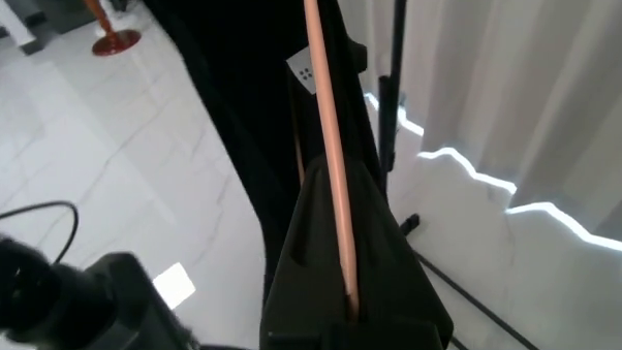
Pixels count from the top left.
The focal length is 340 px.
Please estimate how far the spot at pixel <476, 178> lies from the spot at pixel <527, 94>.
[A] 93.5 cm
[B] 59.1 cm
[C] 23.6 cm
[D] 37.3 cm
D

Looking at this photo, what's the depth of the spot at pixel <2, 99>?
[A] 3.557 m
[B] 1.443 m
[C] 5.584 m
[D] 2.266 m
D

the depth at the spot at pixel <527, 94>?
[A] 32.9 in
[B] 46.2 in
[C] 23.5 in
B

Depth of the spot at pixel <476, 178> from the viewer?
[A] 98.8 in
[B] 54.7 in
B

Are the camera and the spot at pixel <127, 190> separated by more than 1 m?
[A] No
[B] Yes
B

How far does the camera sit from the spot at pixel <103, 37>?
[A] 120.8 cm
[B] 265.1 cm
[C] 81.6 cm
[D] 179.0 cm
B

